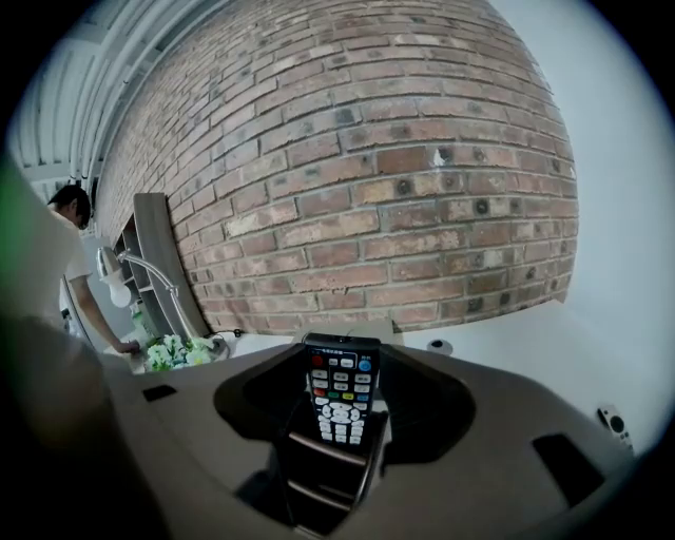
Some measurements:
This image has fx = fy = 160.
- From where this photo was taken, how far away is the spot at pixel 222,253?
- The depth is 0.414m.
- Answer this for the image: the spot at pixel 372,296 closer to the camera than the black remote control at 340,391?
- no
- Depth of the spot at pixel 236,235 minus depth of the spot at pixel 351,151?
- By about 0.105m.
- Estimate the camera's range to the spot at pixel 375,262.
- Estimated at 0.345m.
